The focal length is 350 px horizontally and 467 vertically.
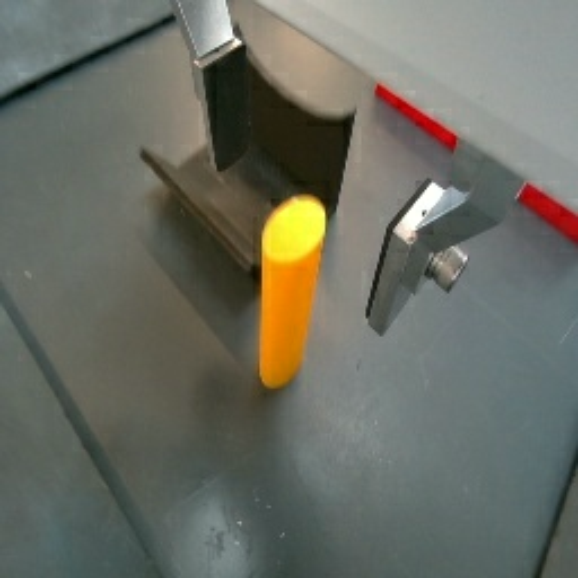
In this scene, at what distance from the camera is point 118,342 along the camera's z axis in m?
0.239

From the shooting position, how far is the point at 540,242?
0.302 meters

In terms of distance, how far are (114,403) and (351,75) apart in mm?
345

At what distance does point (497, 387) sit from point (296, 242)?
7.08 inches

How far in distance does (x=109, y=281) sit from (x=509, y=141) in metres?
0.260

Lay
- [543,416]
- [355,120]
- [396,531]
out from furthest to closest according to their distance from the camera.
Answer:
[355,120], [543,416], [396,531]

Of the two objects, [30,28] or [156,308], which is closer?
[156,308]

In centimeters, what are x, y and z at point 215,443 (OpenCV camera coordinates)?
(-4.1, 7.1, 21.5)

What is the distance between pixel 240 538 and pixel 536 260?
0.933ft

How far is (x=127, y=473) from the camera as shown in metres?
0.204

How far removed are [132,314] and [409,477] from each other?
20.1 centimetres

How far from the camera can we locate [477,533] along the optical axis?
7.92 inches

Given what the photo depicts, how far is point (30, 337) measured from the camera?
23.7cm

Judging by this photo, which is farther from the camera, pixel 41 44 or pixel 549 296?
pixel 41 44

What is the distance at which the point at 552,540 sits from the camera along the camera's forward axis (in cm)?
19.8

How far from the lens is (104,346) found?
9.33 inches

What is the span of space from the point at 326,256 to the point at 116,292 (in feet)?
0.524

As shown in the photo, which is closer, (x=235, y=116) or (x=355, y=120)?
(x=235, y=116)

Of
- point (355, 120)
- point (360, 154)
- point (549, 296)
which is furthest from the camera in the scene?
point (355, 120)

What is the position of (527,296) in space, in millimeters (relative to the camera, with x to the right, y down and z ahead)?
(194, 5, 277)

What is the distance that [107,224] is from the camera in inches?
11.11

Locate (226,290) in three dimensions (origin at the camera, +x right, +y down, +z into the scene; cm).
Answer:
(-4.1, 0.1, 26.3)

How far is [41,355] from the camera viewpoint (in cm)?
23.2
